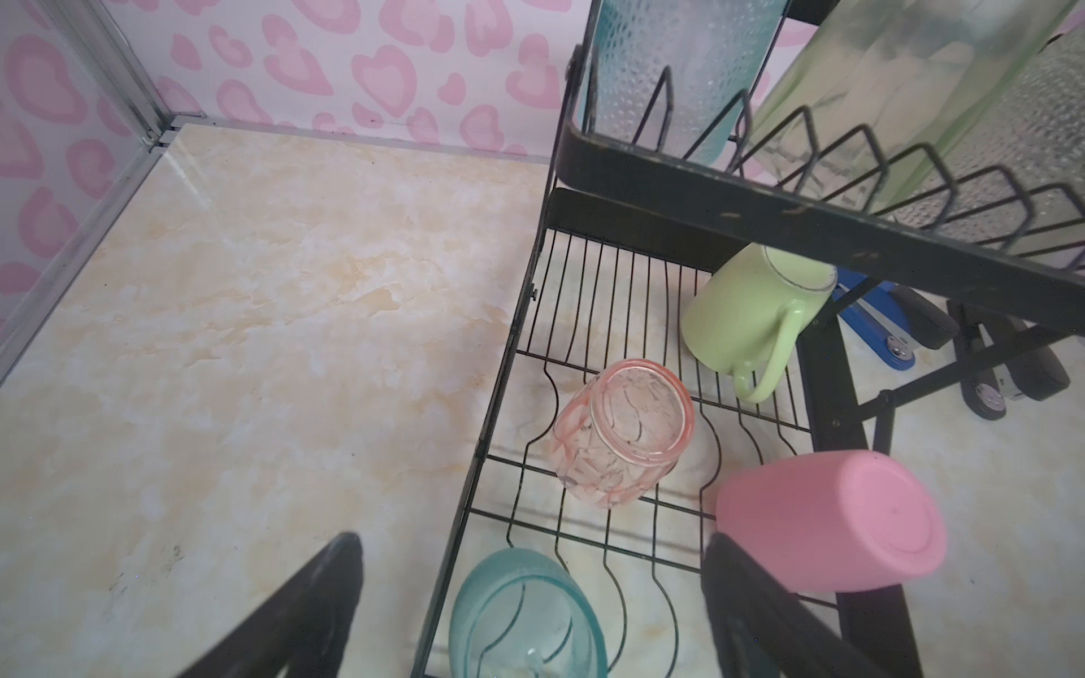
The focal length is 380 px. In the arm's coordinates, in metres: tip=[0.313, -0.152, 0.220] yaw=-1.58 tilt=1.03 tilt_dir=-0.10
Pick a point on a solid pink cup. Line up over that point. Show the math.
Solid pink cup: pixel (833, 522)
Where the gripper would land: (497, 573)
Offset right in the image ≈ 0.181 m
Offset up in the image ≈ 0.021 m
Image right, in the arm's axes = (cos(yaw), sin(yaw)) = (cos(-1.58), sin(-1.58)) = (-0.009, -1.000)
Image up, in the arm's axes = (-sin(yaw), cos(yaw)) = (1.000, -0.009)
Move = offset right · image right + offset up · image up = 0.181 · (-0.009, -1.000) + 0.021 · (1.000, -0.009) = (0.019, -0.181) m
Target = tip + move = (0.313, -0.152) + (0.019, -0.181) = (0.332, -0.333) m
Distance to move = √(0.019² + (-0.181)²) = 0.182 m
Lined up before the move (within 0.02 m)? 0.182 ≥ 0.02, so no
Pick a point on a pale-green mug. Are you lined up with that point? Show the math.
Pale-green mug: pixel (746, 312)
Where the gripper would land: (497, 573)
Offset right in the image ≈ 0.192 m
Offset up in the image ≈ 0.165 m
Image right, in the arm's axes = (cos(yaw), sin(yaw)) = (cos(-1.58), sin(-1.58)) = (-0.009, -1.000)
Image up, in the arm's axes = (-sin(yaw), cos(yaw)) = (1.000, -0.009)
Move = offset right · image right + offset up · image up = 0.192 · (-0.009, -1.000) + 0.165 · (1.000, -0.009) = (0.163, -0.193) m
Target = tip + move = (0.313, -0.152) + (0.163, -0.193) = (0.476, -0.345) m
Distance to move = √(0.163² + (-0.193)²) = 0.253 m
Lined up (within 0.02 m)? 0.253 ≥ 0.02, so no
